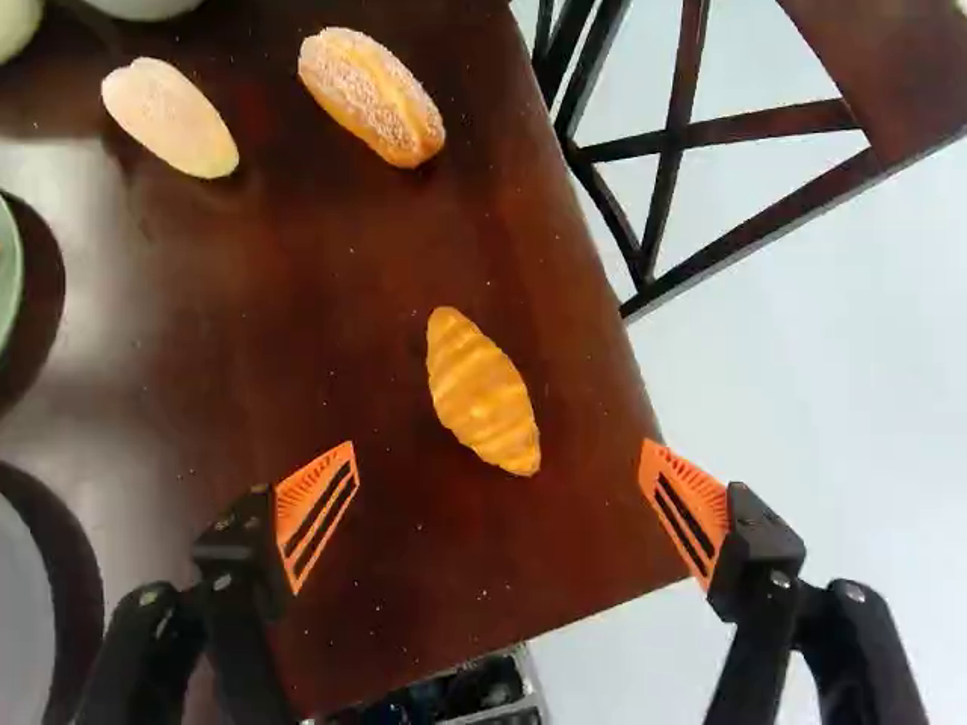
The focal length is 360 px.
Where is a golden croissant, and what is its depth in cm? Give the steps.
Location: (478, 388)
Endpoints: (427, 342), (540, 454)
Size in pixels = sqrt((540 - 427)**2 + (454 - 342)**2) = 159 px
Real size ~ 11.9 cm
Depth = focal length * real size / size in pixels = 360 * 11.9 / 159 = 26.9 cm
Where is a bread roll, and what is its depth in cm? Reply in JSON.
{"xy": [351, 74], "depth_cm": 26.6}
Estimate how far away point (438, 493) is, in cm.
28.0
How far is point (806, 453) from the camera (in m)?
1.076
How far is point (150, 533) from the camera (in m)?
0.254
